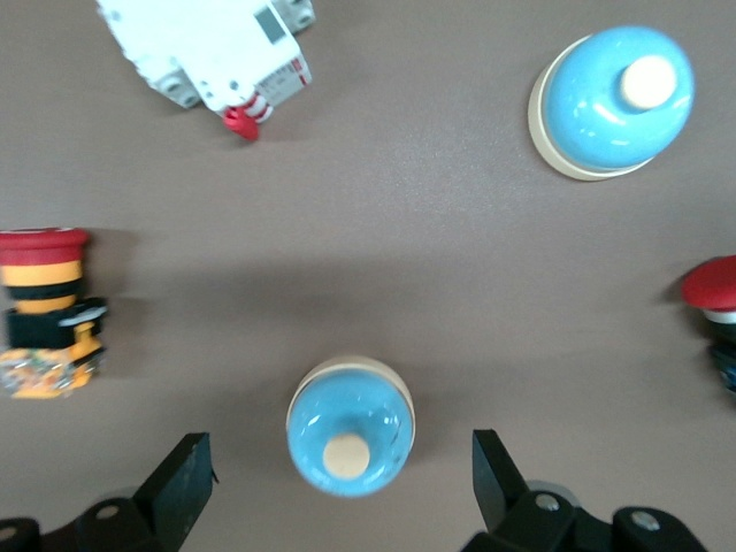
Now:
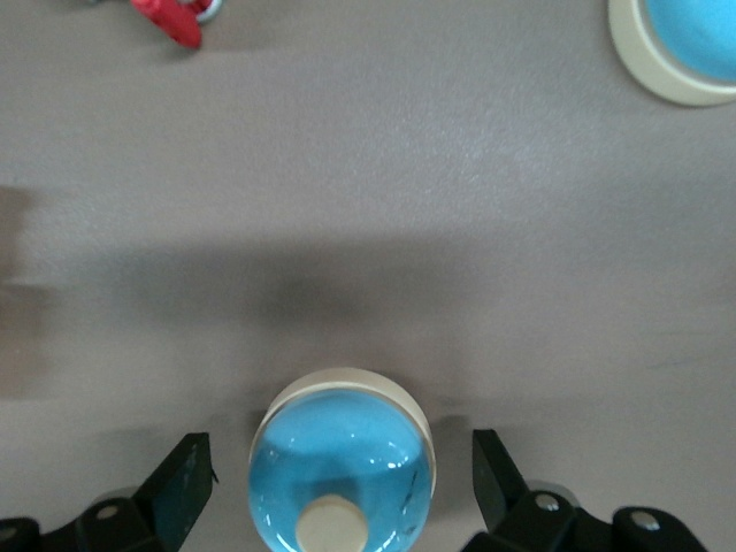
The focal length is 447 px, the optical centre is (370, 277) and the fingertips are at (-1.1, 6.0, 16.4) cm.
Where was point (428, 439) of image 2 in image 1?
[409, 404]
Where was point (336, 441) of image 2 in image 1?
[348, 402]
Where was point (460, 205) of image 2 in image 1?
[432, 244]
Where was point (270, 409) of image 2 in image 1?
[302, 383]
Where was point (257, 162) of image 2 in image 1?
[293, 215]
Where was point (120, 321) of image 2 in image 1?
[196, 322]
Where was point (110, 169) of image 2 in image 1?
[194, 219]
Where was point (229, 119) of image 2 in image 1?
[275, 186]
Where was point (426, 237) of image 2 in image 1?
[408, 266]
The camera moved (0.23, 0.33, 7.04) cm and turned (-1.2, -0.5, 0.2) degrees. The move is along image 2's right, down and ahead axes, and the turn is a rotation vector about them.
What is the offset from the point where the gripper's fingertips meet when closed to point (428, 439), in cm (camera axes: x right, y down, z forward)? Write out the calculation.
Same point in image 1: (409, 404)
Lens distortion: small
Corrected for the turn = (409, 404) rotated by (1.2, 0.5, -0.2) degrees = (413, 394)
Parallax in y = 394 - 439 = -45 px
Pixels from centre = 394 - 277 = 117 px
Depth = (focal length × move down - pixels from centre × move ahead) / parallax = (447 × 0.33 - 117 × 7.04) / (-45) = (147.51 - 823.68) / (-45) = -676.17 / (-45) = 15.0 cm
Right of the camera = (x - centre x) × depth / focal length = (428 - 370) × 15.0 / 447 = 1.9 cm
Down from the camera = (y - centre y) × depth / focal length = (439 - 277) × 15.0 / 447 = 5.4 cm
Offset = (right, down, depth) - fingertips = (1.9, 5.4, 15.0) - (-1.1, 6.0, 16.4) = (3.0, -0.6, -1.4) cm
Between the fingers? maybe
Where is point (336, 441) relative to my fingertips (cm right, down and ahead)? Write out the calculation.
Same point in image 1: (348, 402)
Lens distortion: small
Corrected for the turn = (348, 402) rotated by (1.2, 0.5, -0.2) degrees = (352, 392)
Parallax in y = 392 - 441 = -49 px
Pixels from centre = 392 - 277 = 115 px
Depth = (focal length × move down - pixels from centre × move ahead) / parallax = (447 × 0.33 - 115 × 7.04) / (-49) = (147.51 - 809.6) / (-49) = -662.09 / (-49) = 13.5 cm
Right of the camera = (x - centre x) × depth / focal length = (336 - 370) × 13.5 / 447 = -1.0 cm
Down from the camera = (y - centre y) × depth / focal length = (441 - 277) × 13.5 / 447 = 5.0 cm
Offset = (right, down, depth) - fingertips = (-1.0, 5.0, 13.5) - (-1.1, 6.0, 16.4) = (0.1, -1.0, -2.9) cm
Between the fingers? maybe
